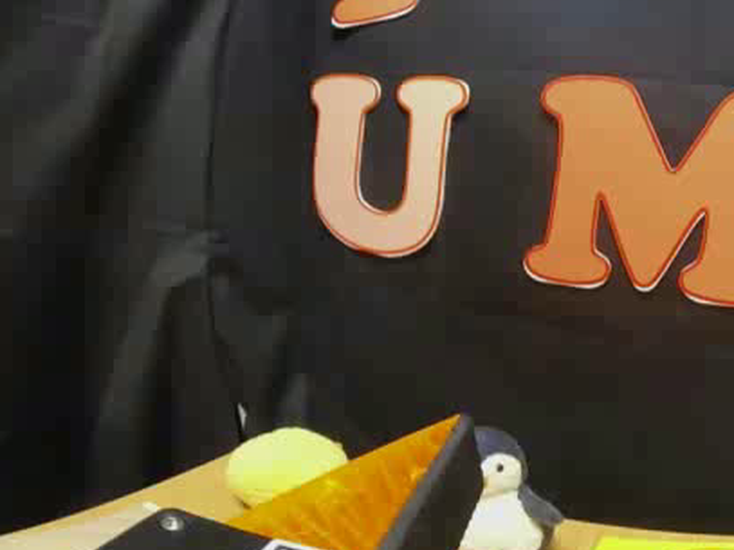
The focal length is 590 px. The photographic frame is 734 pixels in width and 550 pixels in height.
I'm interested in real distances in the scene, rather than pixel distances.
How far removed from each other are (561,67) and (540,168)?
0.169 meters

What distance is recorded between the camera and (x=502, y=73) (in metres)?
0.806

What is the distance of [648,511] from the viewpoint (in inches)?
30.23

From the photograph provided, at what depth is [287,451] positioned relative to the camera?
0.732m

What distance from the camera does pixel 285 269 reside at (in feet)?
3.881

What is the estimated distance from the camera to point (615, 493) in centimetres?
79.4

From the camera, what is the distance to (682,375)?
710 millimetres

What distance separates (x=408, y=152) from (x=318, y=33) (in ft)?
1.153

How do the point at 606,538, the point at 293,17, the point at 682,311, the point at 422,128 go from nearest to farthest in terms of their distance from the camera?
1. the point at 606,538
2. the point at 682,311
3. the point at 422,128
4. the point at 293,17

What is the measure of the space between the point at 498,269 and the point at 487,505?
396mm

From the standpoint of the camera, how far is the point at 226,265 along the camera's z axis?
1.210 meters

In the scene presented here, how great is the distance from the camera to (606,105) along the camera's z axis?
2.331ft

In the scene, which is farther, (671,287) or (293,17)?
(293,17)

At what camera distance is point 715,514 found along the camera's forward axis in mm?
705

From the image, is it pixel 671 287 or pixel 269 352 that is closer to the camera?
pixel 671 287

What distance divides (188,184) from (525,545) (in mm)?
942

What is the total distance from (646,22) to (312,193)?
670 millimetres

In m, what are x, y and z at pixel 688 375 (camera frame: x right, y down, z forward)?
(0.414, 0.171, 0.704)

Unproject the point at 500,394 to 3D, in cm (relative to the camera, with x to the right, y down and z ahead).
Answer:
(19.2, 21.1, 88.6)

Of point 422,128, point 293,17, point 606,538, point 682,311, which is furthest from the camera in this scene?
point 293,17

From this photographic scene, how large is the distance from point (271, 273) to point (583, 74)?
29.24 inches

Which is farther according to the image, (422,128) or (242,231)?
(242,231)

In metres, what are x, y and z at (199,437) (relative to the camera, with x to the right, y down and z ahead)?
(-0.392, 0.392, 1.201)
